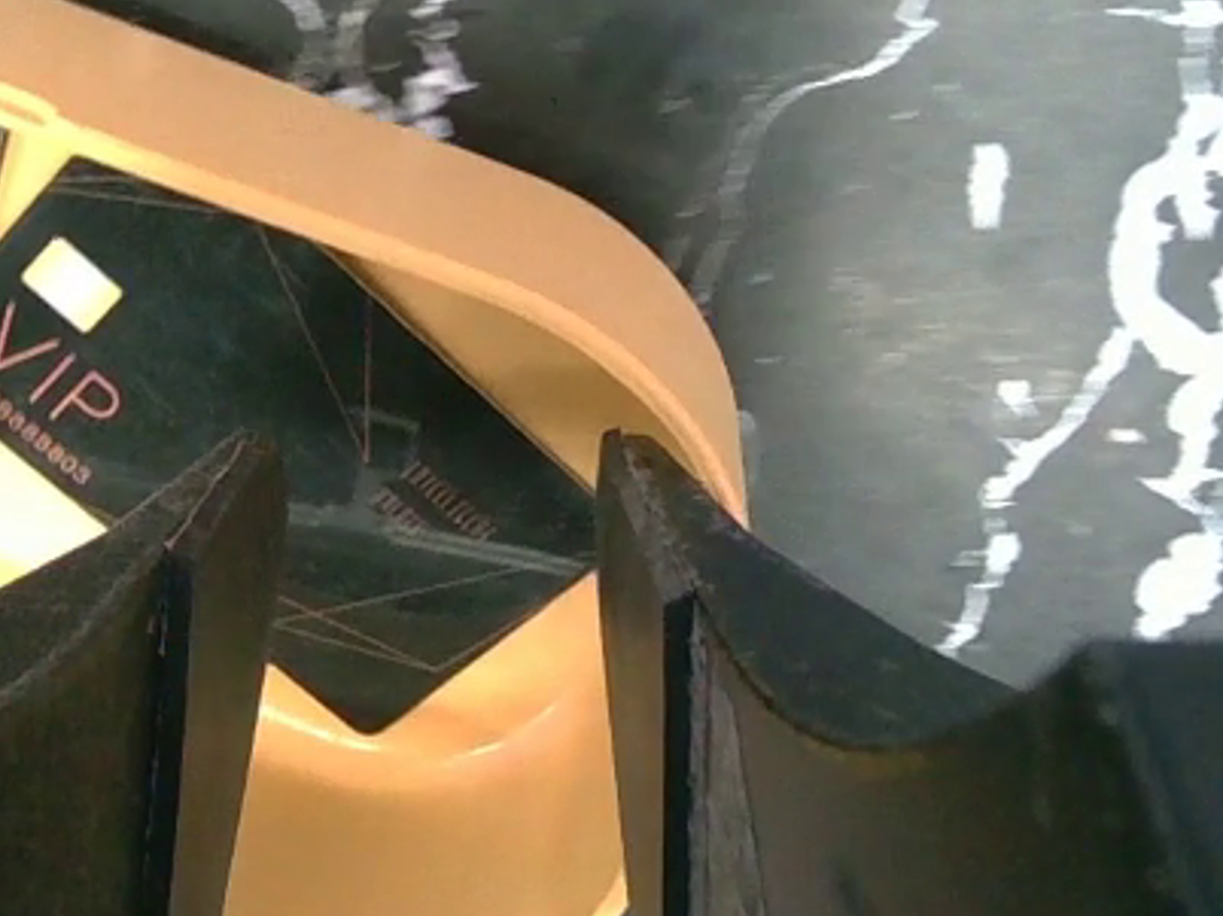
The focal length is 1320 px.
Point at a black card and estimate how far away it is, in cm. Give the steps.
Location: (153, 324)
Edges: (20, 225), (508, 632)
Size in the image = √((508 - 20)² + (632 - 225)²) = 635 px
Real size ≈ 8.0 cm
Distance = focal length · real size / size in the image = 1320 · 8.0 / 635 = 16.6 cm
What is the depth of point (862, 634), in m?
0.088
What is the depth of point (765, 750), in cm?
6.6
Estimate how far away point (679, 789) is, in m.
0.093
